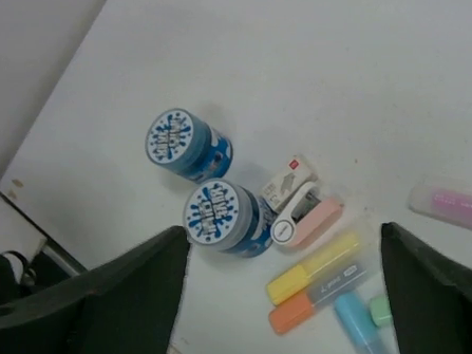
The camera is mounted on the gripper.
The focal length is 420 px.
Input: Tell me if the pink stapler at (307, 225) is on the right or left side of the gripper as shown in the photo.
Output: right
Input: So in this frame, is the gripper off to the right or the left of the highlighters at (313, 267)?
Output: left
